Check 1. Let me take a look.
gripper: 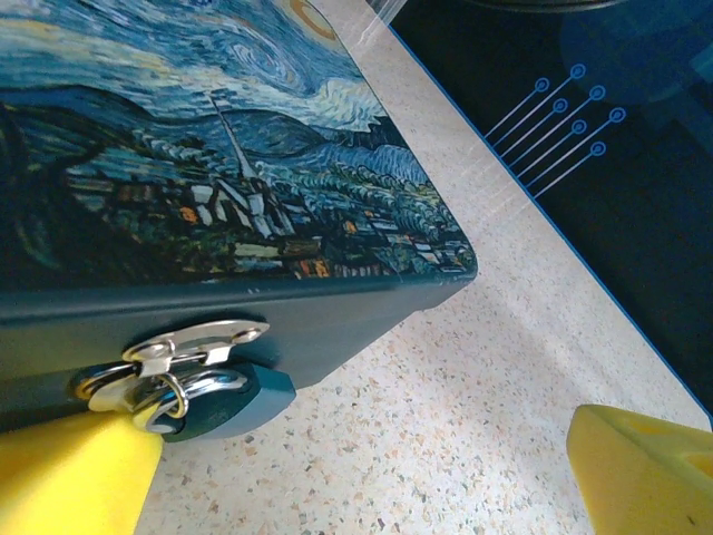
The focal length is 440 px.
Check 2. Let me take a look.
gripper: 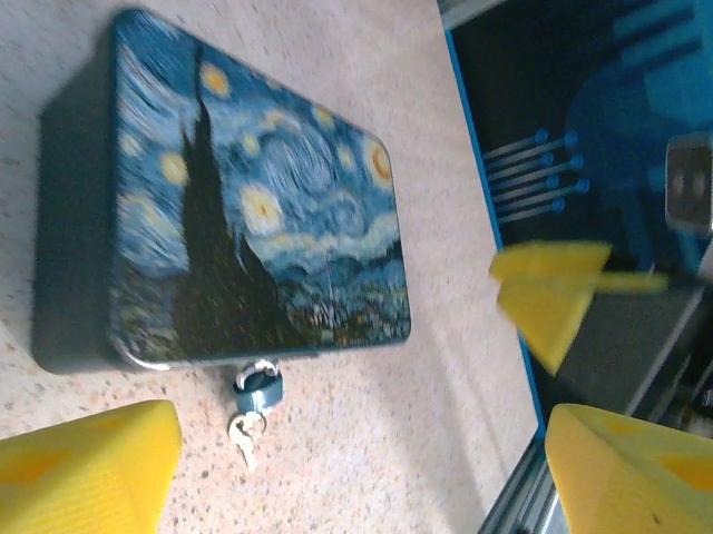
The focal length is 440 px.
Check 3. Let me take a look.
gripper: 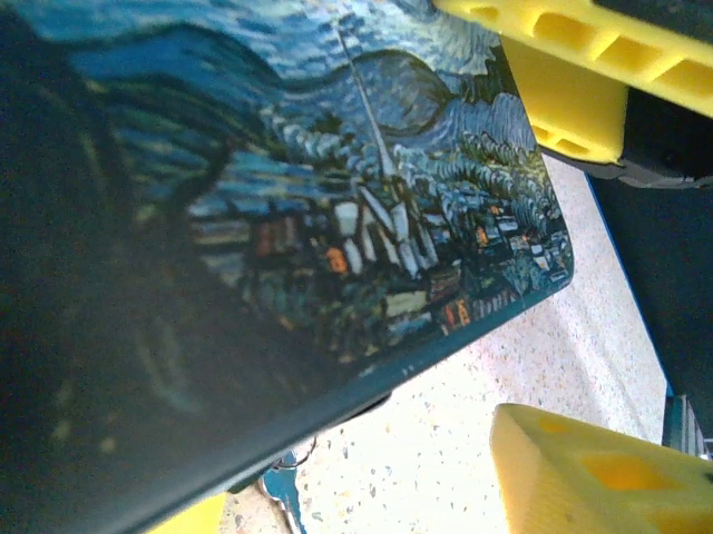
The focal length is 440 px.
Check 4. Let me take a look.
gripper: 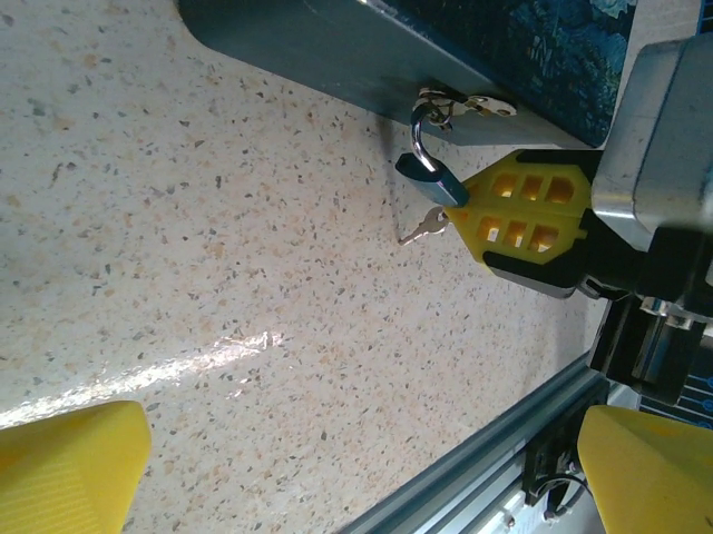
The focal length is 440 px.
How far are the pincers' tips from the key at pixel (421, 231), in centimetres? 14.5 cm.
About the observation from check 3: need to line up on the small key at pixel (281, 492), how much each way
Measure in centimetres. Left by 2.1 cm, then down by 3.2 cm.
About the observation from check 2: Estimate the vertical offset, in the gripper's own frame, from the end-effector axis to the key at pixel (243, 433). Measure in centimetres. Down by 11.7 cm.
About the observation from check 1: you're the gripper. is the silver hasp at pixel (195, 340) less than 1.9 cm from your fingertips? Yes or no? No.
